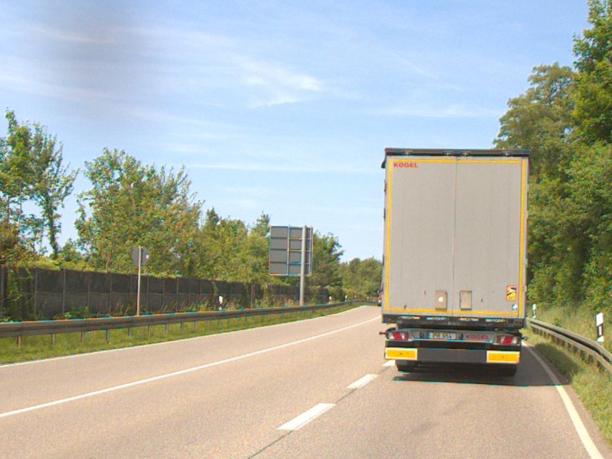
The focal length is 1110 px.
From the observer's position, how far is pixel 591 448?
38.2ft

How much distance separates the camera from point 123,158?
1802 inches

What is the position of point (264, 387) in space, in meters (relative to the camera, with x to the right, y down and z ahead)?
(-0.68, 2.46, 17.98)

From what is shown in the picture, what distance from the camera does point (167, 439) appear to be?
11.5 meters

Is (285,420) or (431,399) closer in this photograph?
(285,420)

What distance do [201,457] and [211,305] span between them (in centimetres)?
3908

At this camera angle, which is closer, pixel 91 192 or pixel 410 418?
pixel 410 418

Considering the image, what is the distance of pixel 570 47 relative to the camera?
127ft

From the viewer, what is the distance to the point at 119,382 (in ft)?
62.2

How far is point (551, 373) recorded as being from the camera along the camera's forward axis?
75.7 feet

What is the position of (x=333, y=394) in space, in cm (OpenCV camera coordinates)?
(43, 241, 1694)

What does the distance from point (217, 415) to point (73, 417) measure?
1.78 m

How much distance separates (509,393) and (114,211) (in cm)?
3689

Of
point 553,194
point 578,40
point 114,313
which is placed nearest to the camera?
point 114,313

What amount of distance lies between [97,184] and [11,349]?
2155cm

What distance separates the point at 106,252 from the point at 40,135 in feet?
19.8

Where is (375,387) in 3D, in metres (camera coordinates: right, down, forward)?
(1.14, 2.49, 18.18)

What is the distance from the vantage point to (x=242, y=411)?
47.1 feet

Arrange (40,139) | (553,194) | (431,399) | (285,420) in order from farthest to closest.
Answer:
(553,194)
(40,139)
(431,399)
(285,420)

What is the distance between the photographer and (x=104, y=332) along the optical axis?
31.6 m

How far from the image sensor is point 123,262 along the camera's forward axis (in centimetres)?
4438

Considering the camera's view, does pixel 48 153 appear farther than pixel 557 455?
Yes

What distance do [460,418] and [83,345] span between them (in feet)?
52.2
